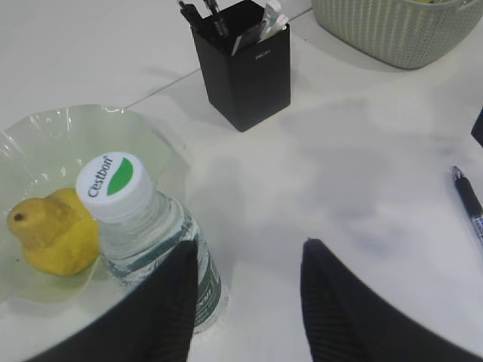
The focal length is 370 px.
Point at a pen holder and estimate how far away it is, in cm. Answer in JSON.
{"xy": [245, 72], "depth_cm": 36.7}
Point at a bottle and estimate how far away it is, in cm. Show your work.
Location: (147, 234)
Opposite edges: (115, 275), (186, 209)
Size in pixels = sqrt((186 - 115)**2 + (275 - 209)**2) = 97 px
Real size ~ 5.3 cm
Distance from the camera = focal length * real size / size in pixels = 370 * 5.3 / 97 = 20.2 cm
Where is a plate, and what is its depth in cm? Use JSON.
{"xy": [45, 144], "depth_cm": 40.2}
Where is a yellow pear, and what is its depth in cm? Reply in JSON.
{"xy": [53, 230], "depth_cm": 29.4}
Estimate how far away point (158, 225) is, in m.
0.196
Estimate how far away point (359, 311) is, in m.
0.078
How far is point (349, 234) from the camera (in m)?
0.334
